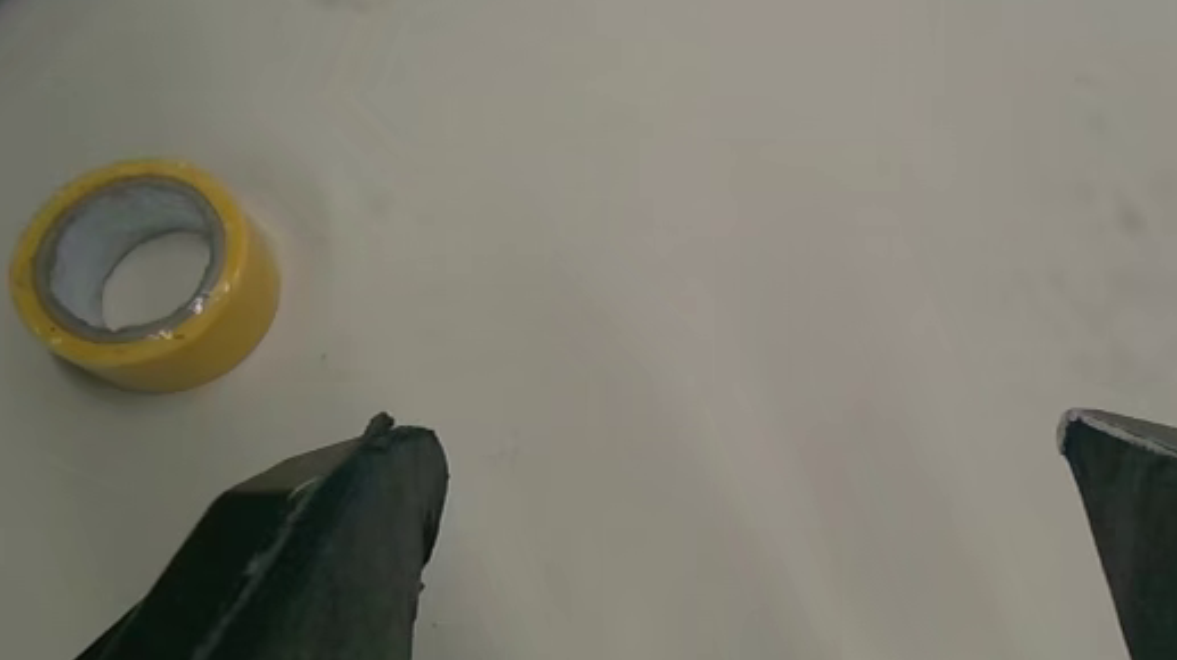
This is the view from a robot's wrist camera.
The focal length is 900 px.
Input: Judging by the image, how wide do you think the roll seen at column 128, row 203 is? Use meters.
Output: 0.050m.
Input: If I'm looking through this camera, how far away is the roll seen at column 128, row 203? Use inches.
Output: 7.5in.
